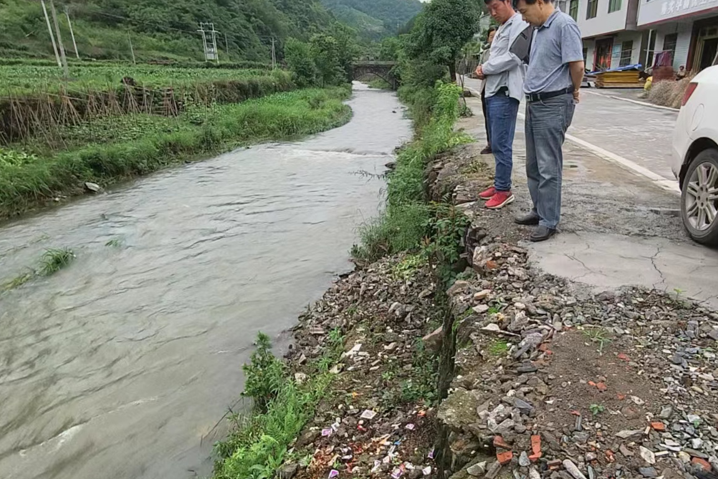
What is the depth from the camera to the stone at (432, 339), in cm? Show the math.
Opposite edges: (423, 345), (443, 333)
Real span across the line of sight ≈ 19.2 cm
Span in the image = √((443 - 423)² + (345 - 333)²) = 23 px
Focal length ≈ 450 px
Depth = focal length × real span / span in the image = 450 × 19.2 / 23 = 375.7 cm
